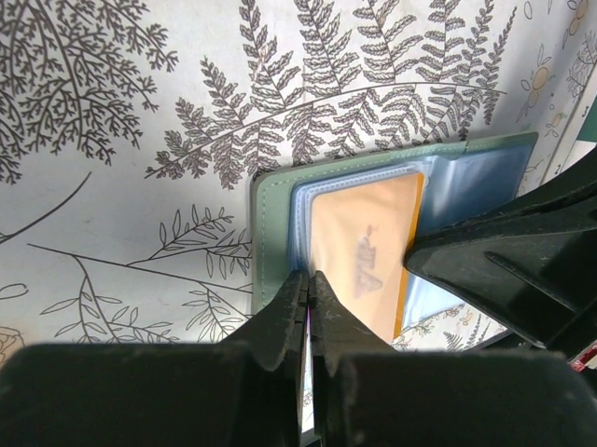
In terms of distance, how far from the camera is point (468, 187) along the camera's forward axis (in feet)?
0.60

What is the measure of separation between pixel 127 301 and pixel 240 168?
0.170 feet

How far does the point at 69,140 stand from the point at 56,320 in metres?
0.05

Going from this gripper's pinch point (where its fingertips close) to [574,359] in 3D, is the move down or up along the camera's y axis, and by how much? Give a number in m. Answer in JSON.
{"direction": "down", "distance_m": 0.039}

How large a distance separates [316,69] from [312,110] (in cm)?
1.2

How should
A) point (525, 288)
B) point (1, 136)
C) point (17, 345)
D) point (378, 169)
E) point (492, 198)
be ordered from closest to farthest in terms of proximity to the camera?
point (1, 136) → point (17, 345) → point (378, 169) → point (525, 288) → point (492, 198)

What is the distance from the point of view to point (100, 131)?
0.314ft

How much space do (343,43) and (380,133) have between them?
0.124ft

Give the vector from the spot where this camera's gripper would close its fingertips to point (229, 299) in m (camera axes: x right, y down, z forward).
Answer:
(-0.027, 0.007, -0.007)

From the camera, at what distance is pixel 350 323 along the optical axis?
0.09m

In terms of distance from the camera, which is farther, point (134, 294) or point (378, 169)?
point (378, 169)

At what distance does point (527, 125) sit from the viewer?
0.21 m

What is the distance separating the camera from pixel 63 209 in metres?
0.10

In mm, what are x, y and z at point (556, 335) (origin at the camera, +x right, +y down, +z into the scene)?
(115, 50, 172)

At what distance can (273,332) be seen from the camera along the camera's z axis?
85 mm

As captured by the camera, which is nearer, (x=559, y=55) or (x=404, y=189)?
(x=404, y=189)

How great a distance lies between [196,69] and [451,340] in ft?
0.82

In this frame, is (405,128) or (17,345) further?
(405,128)

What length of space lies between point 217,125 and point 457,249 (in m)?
0.11

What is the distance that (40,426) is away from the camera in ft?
0.10

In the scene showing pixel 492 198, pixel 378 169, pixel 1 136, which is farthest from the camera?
pixel 492 198

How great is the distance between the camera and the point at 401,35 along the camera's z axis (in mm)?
134

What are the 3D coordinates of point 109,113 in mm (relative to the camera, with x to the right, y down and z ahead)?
(-44, -26, 95)

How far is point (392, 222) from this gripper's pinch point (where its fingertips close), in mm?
43

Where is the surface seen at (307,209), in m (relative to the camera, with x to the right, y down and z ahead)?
(0.003, -0.005, 0.137)

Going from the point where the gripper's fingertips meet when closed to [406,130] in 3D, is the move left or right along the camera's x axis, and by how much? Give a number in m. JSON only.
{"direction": "right", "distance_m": 0.039}

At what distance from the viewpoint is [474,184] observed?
186 mm
